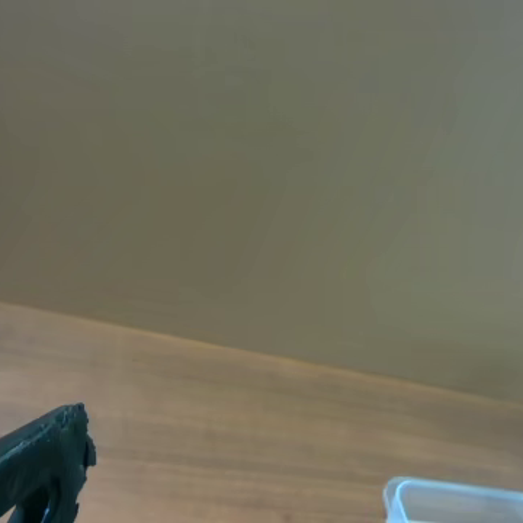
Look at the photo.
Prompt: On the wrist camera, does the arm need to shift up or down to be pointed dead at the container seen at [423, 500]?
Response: Down from the camera's view.

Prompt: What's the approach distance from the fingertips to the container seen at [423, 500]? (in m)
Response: Still 0.146 metres.

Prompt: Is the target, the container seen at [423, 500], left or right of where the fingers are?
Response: Right!

